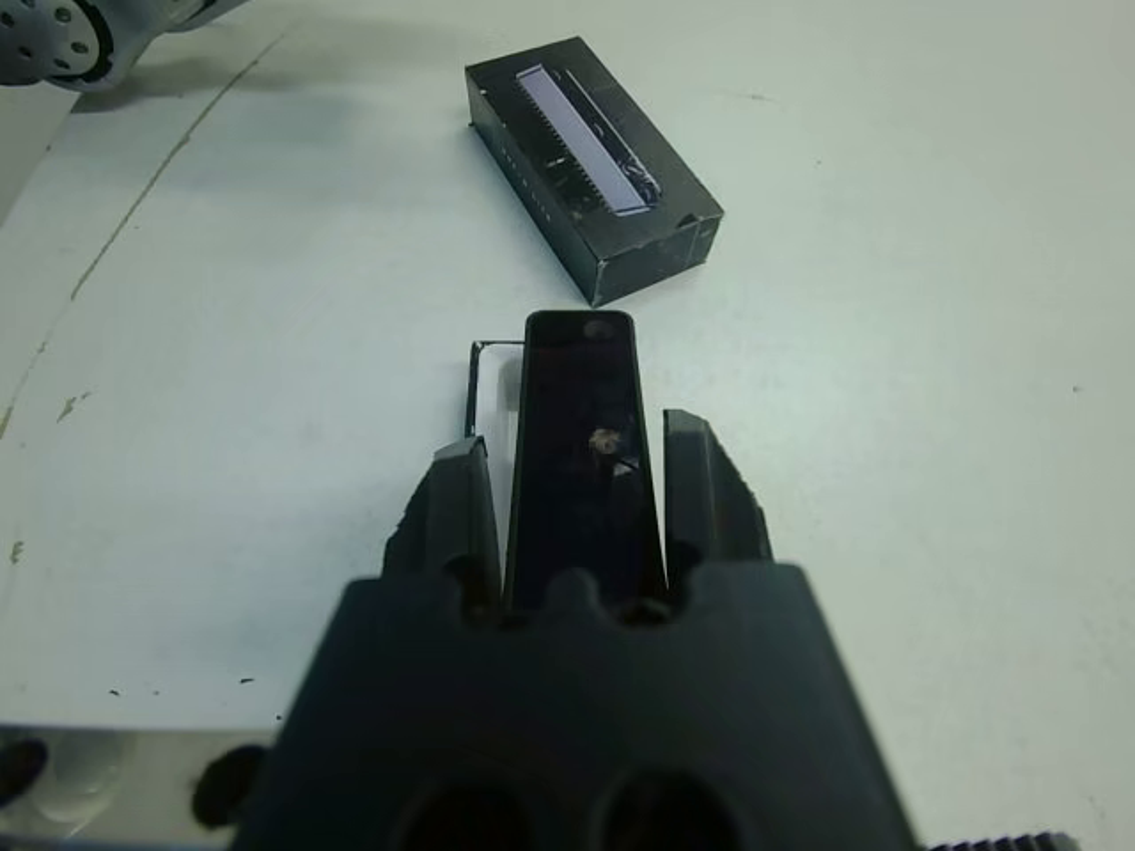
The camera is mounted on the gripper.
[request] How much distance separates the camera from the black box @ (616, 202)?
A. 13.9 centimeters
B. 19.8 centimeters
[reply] B
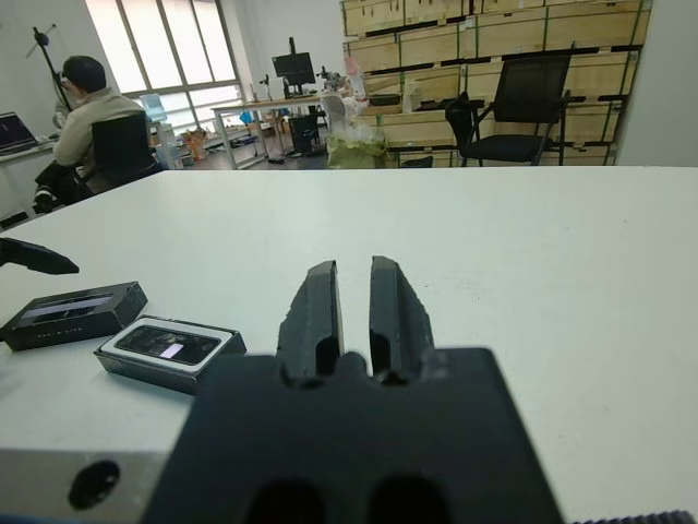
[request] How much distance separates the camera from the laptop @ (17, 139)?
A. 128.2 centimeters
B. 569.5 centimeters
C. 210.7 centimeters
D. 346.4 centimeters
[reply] C
